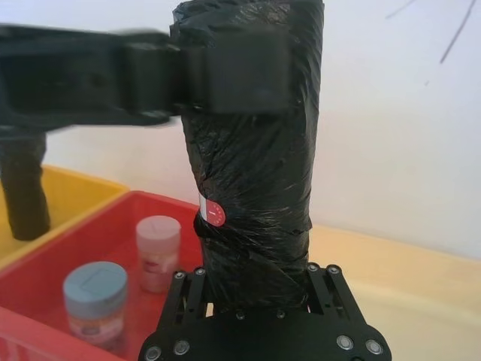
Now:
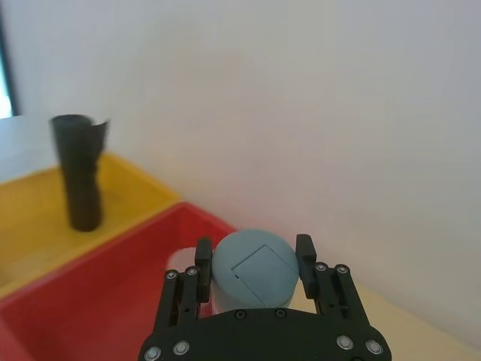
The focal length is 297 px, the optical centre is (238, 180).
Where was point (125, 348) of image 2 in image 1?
hidden
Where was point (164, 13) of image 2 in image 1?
[84, 28]
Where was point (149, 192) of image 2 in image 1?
[94, 192]
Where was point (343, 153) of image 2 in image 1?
hidden
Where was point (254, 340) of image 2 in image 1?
on the gripper
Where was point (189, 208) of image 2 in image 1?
[138, 194]
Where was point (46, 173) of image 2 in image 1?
out of view
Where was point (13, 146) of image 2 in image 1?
out of view
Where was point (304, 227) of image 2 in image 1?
hidden
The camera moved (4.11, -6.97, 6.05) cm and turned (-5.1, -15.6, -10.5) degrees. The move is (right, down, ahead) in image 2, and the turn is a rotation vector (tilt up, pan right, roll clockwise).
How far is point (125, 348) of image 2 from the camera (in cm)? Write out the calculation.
Same point in image 1: hidden, so can't triangulate
Estimated depth ≈ 28.5 cm
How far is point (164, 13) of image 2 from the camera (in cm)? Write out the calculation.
Same point in image 1: (84, 28)
Lens distortion: small
Corrected for the turn = (84, 28) rotated by (5.1, 15.6, 10.5) degrees = (201, -10)
Parallax in x = 201 − 164 = 37 px
Pixels from centre = 201 − 238 = -37 px
Depth = (focal length × move right − pixels from centre × move ahead) / parallax = (297 × 4.11 − (-37) × 6.05) / 37 = (1220.67 − (-223.85)) / 37 = 1444.52 / 37 = 39.0 cm
